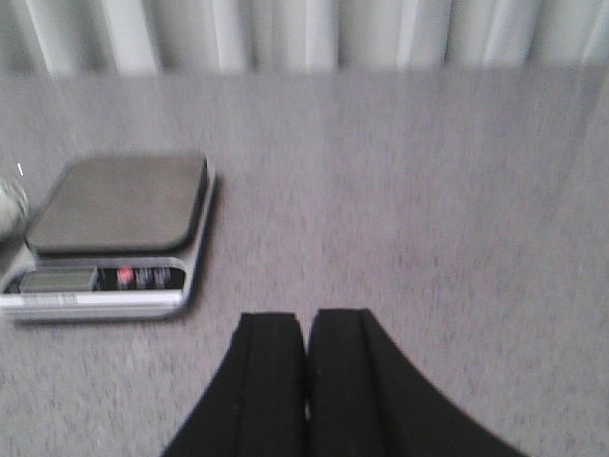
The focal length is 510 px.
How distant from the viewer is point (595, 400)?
0.347m

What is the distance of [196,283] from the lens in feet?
1.405

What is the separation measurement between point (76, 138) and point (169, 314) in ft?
1.062

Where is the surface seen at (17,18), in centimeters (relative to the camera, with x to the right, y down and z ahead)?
(-42.0, -30.7, 73.7)

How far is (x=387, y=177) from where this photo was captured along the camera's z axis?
1.769ft

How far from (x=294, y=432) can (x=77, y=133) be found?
2.062 ft

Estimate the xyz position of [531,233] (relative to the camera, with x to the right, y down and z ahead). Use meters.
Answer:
(0.205, 0.004, 0.470)

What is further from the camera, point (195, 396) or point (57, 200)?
point (57, 200)

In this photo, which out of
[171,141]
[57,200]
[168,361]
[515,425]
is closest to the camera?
[515,425]

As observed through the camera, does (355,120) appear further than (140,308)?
Yes

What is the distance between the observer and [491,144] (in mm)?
585

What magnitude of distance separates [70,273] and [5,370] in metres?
0.081

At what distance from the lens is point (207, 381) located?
1.183 ft

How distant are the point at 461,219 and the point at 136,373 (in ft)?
1.026

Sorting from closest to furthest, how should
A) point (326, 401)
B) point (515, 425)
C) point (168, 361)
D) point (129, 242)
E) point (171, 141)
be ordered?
point (326, 401)
point (515, 425)
point (168, 361)
point (129, 242)
point (171, 141)

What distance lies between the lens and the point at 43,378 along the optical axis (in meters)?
0.365

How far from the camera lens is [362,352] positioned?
97 millimetres

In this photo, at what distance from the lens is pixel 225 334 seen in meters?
0.389

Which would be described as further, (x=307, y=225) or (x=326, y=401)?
(x=307, y=225)

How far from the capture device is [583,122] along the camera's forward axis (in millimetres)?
620

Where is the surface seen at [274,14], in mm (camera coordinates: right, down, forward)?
(-43, -306, 724)

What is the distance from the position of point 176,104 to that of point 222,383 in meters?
0.643

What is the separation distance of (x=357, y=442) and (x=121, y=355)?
1.115 ft
